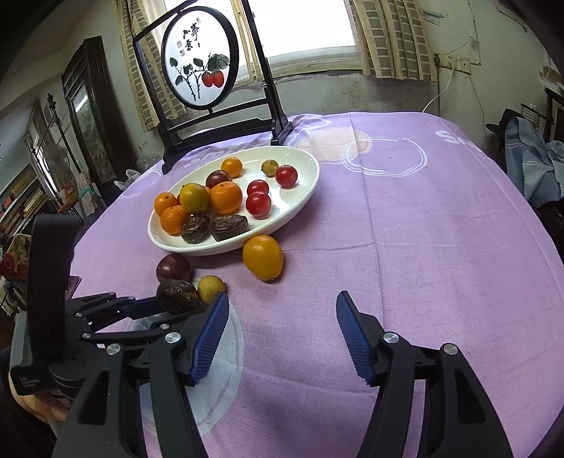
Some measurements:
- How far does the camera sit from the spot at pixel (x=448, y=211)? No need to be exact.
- That's 20 centimetres.
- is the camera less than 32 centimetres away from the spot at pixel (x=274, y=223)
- yes
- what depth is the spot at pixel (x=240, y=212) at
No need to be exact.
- It's 28 centimetres away.
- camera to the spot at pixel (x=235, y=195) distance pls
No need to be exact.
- I'd estimate 27 centimetres.
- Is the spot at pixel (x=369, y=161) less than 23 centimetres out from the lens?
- no
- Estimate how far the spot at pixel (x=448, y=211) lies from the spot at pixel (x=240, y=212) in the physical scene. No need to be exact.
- roughly 26 centimetres
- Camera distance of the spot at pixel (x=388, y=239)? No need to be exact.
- It's 20 centimetres away.
